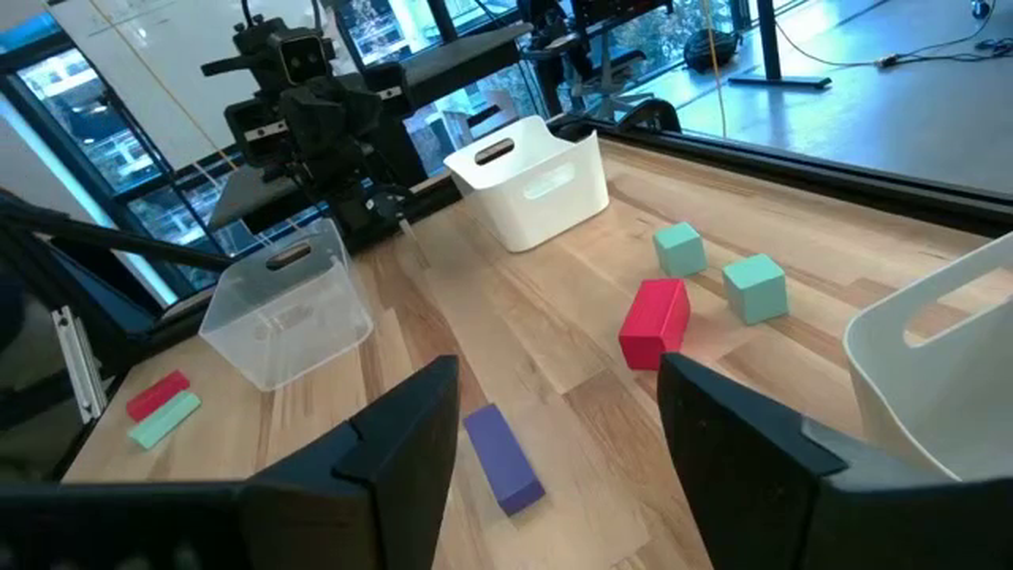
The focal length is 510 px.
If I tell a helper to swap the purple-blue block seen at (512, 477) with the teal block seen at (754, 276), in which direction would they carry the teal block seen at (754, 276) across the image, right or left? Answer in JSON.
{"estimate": "left"}

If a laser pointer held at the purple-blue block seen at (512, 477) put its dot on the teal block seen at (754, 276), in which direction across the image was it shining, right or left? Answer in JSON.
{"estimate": "right"}

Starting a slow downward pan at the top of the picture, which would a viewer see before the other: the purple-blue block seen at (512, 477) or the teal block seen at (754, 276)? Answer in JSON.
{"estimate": "the teal block"}

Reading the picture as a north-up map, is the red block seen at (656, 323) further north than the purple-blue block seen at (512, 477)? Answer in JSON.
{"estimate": "yes"}

